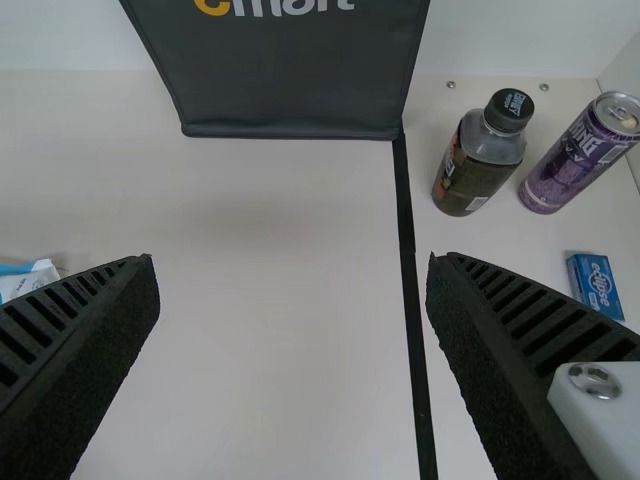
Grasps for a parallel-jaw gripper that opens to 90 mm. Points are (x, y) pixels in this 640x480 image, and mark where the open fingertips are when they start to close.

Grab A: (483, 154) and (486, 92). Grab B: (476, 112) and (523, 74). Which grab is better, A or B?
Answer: A

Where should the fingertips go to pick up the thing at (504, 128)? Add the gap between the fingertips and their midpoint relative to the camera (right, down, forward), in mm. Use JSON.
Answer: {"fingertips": [[471, 106], [534, 128]], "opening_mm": 63, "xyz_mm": [177, -119, 381]}

